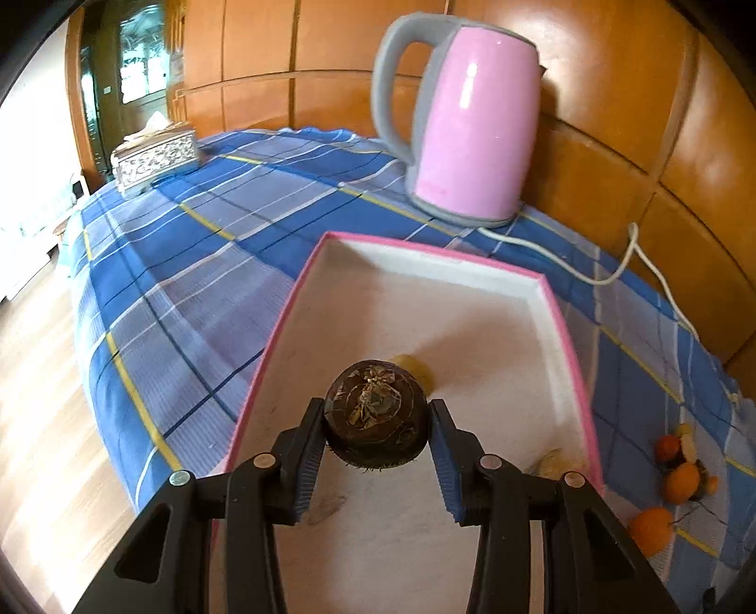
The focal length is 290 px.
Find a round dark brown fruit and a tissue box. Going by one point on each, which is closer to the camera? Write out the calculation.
Round dark brown fruit: at (377, 416), depth ~ 9.8 cm
Tissue box: at (156, 155), depth ~ 33.4 cm
Depths: 9.8 < 33.4
Answer: round dark brown fruit
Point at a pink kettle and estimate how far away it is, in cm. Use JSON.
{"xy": [473, 127], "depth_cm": 22.9}
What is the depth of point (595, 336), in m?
0.226
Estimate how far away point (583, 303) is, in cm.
25.2
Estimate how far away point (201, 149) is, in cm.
50.6
